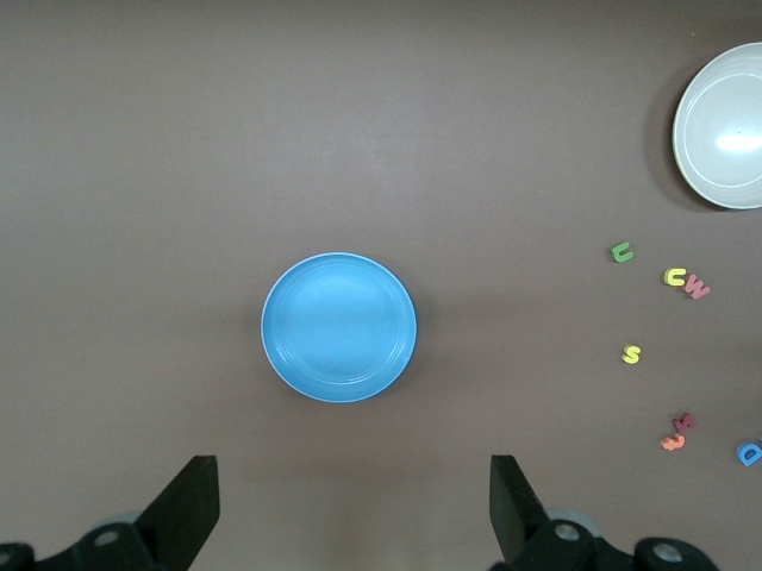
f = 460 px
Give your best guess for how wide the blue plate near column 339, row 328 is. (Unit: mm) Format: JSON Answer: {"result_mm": 200}
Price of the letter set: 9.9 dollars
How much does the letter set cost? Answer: 9.9 dollars
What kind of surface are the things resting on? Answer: They are resting on a plain, flat, greyish-brown surface.
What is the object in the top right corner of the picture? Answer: It is a white plate, partly cut off by the edge of the picture.
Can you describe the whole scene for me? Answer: An empty blue plate sits near the middle of a plain greyish-brown surface, with part of a white plate at the top right. Several small colourful letter-shaped pieces are scattered on the right side. Two dark gripper fingers reach in from the bottom edge.
